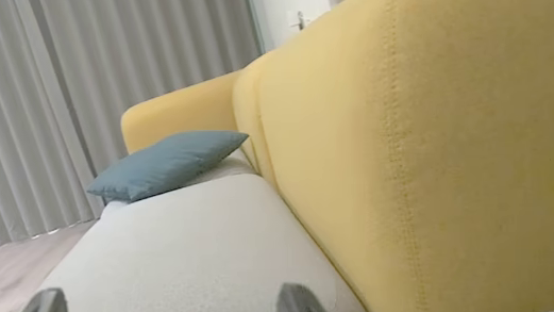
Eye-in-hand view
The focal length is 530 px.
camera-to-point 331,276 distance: 0.71 m
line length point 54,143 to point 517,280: 3.61 m
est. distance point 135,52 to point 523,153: 3.49 m
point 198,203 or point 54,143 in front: point 198,203
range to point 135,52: 3.72 m
